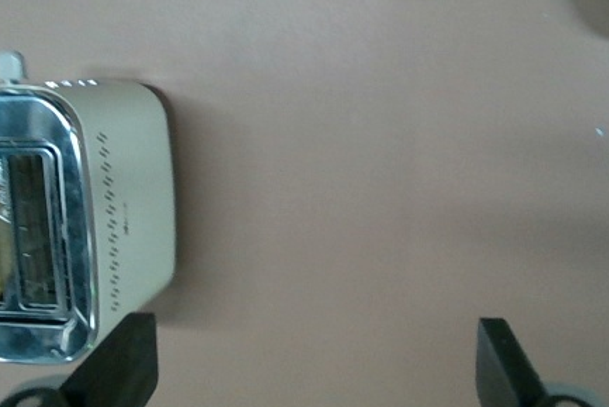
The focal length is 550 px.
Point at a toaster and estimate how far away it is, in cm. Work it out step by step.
Location: (73, 155)
Edge pixels: (40, 84), (67, 360)
Size in pixels = √((67 - 40)² + (360 - 84)²) = 277 px
Physical size ≈ 25.1 cm
Depth = focal length · physical size / size in pixels = 550 · 25.1 / 277 = 49.8 cm
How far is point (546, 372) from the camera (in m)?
0.607
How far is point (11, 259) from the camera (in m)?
0.491
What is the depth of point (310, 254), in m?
0.625
